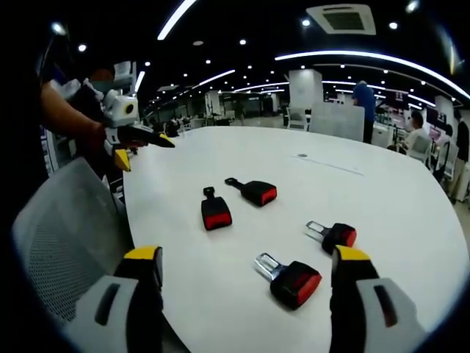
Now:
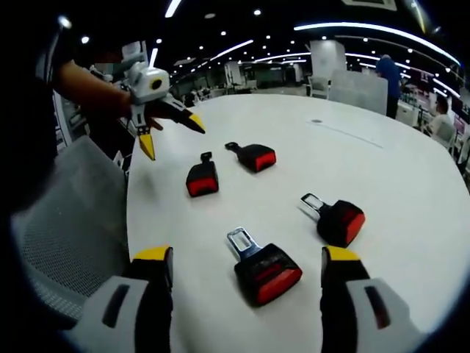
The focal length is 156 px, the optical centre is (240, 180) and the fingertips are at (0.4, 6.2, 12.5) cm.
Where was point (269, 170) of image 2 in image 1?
[272, 204]
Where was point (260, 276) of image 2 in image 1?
[295, 284]
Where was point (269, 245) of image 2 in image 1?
[294, 262]
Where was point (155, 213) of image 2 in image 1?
[174, 245]
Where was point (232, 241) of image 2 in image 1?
[260, 264]
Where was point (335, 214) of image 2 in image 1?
[335, 234]
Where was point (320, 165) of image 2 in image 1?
[313, 196]
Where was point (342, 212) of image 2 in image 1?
[340, 231]
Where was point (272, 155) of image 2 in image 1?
[274, 191]
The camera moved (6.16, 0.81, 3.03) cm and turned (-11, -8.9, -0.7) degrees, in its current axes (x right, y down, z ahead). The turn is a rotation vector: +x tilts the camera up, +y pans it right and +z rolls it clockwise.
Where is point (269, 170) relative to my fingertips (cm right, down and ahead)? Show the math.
Match in image 1: (272, 204)
Lens distortion: small
Corrected for the turn = (272, 204) rotated by (11, 8.9, 0.7) degrees = (298, 175)
Parallax in x = 298 − 269 = 29 px
Pixels from centre = 298 − 240 = 58 px
Depth = (focal length × move right − pixels from centre × move ahead) ÷ parallax = (156 × 6.16 − 58 × 3.03) ÷ 29 = (960.96 − 175.74) ÷ 29 = 785.22 ÷ 29 = 27.1 cm
Right of the camera ≈ 5.2 cm
Down from the camera ≈ -1.6 cm
Offset = (right, down, depth) − fingertips = (5.2, -1.6, 27.1) − (0.4, 6.2, 12.5) = (4.8, -7.8, 14.6) cm
If I closed now, would that point be between the fingertips? no
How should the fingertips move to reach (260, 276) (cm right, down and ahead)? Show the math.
Match in image 1: (295, 284)
Lens distortion: too large to triangulate
Depth by eye ≈ 10.8 cm
Right of the camera ≈ 1.6 cm
Down from the camera ≈ 7.8 cm
Offset = (right, down, depth) − fingertips = (1.6, 7.8, 10.8) − (0.4, 6.2, 12.5) = (1.2, 1.6, -1.7) cm
If I closed now, would that point be between the fingertips? maybe
